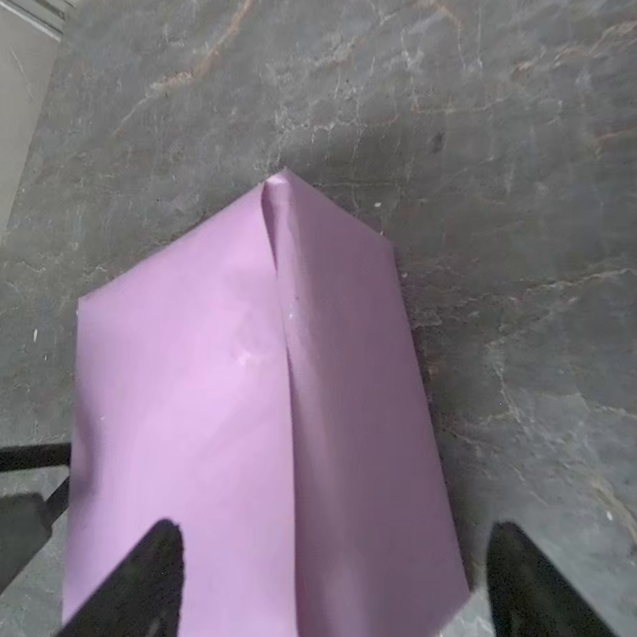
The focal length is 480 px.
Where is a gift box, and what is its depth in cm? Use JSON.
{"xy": [255, 427], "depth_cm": 14.2}
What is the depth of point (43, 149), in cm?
50.1
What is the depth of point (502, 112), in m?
0.20
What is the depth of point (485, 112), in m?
0.21
